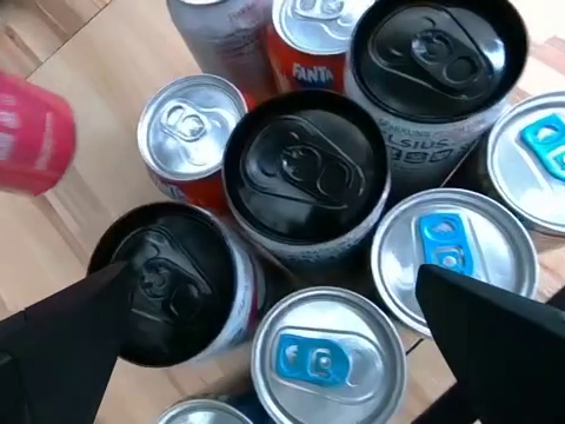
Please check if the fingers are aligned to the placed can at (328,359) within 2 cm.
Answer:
Nope
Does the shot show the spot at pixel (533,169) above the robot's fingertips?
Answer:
Yep
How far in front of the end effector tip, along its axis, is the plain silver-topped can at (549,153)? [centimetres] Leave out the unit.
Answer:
3.5
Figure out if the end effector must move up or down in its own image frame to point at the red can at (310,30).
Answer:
up
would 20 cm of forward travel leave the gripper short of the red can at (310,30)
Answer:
Nope
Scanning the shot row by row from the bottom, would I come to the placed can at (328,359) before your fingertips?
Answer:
Yep
